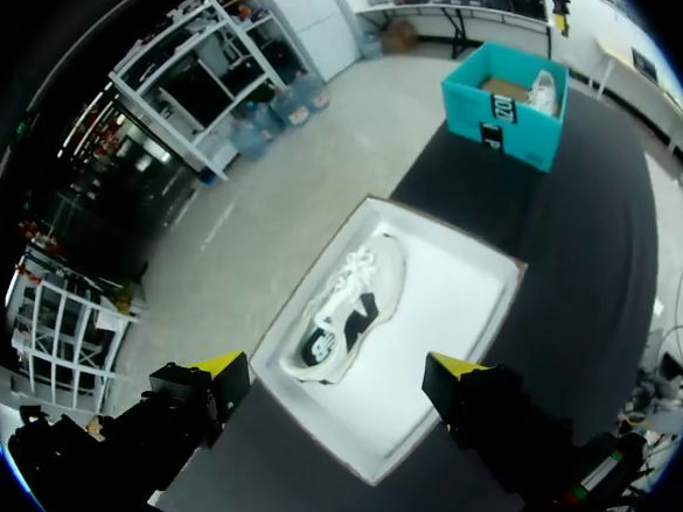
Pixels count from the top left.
In camera coordinates, the sneaker seen at (x=349, y=310) has a depth of 36.7 cm.
From the camera's viewpoint, the farther of the surface at (x=298, y=242) and the surface at (x=231, y=154) is the surface at (x=231, y=154).
From the viewpoint of this photo, the surface at (x=546, y=301) is 31.8 cm away.
Along the camera's viewing axis, the surface at (x=333, y=451) is 27.3 cm out.
In the comparison between the surface at (x=423, y=268) and the surface at (x=510, y=331), the closer to the camera is the surface at (x=510, y=331).
